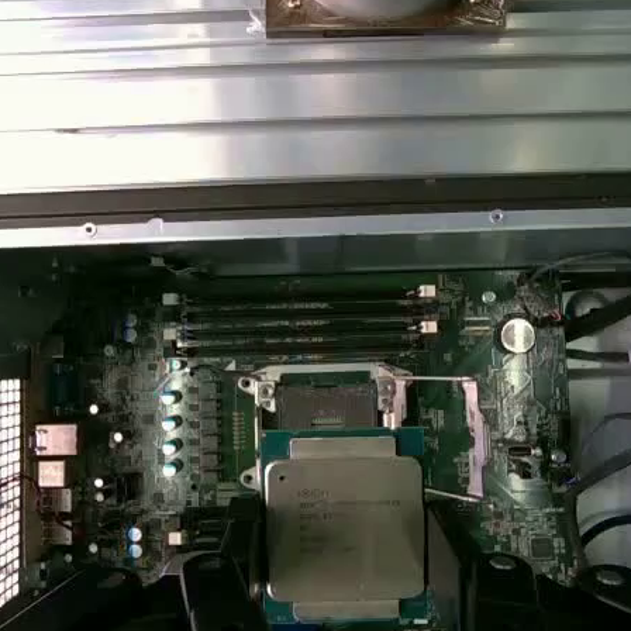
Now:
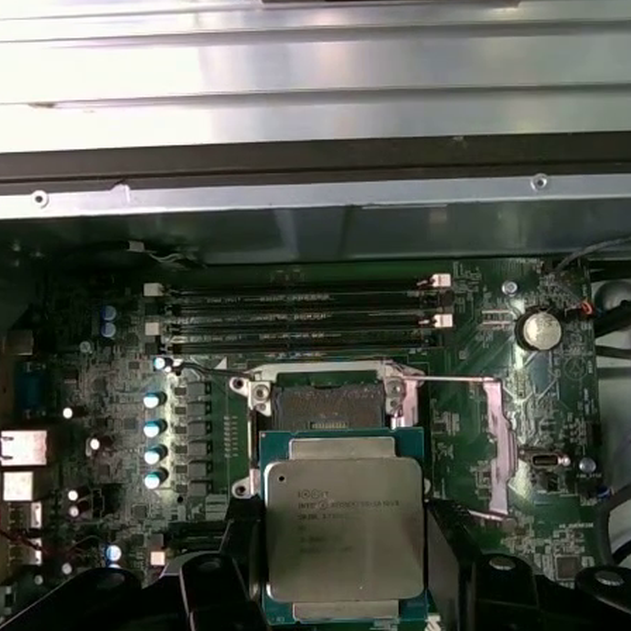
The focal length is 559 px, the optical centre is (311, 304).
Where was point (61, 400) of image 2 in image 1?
[87, 398]
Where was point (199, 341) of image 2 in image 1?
[211, 345]
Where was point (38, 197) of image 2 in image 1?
[88, 228]
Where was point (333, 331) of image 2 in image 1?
[330, 336]
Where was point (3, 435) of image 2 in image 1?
[38, 429]
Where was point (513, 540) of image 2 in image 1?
[492, 523]
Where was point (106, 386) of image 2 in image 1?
[127, 385]
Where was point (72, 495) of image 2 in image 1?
[98, 482]
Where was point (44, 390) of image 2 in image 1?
[72, 389]
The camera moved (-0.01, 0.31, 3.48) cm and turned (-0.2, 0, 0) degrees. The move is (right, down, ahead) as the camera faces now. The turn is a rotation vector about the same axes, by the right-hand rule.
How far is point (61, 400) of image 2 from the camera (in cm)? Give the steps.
Match in image 1: (87, 398)
Lens distortion: small
With the camera's turn undone = (87, 398) rotated by (0.2, 0, 0) degrees = (87, 396)
Disparity in x = 87 - 61 = 26 px
Pixels from centre = 87 - 311 = -224 px
Depth = (focal length * move right - pixels from centre * move ahead) / disparity = (559 * (-0.01) - (-224) * 3.48) / 26 = (-5.59 - (-779.52)) / 26 = 773.93 / 26 = 29.8 cm
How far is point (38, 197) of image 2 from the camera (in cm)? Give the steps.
Match in image 1: (88, 228)
Lens distortion: small
With the camera's turn undone = (88, 228) rotated by (0.2, 0, 0) degrees = (88, 226)
Disparity in x = 88 - 38 = 50 px
Pixels from centre = 88 - 311 = -223 px
Depth = (focal length * move right - pixels from centre * move ahead) / disparity = (559 * (-0.01) - (-223) * 3.48) / 50 = (-5.59 - (-776.04)) / 50 = 770.45 / 50 = 15.4 cm
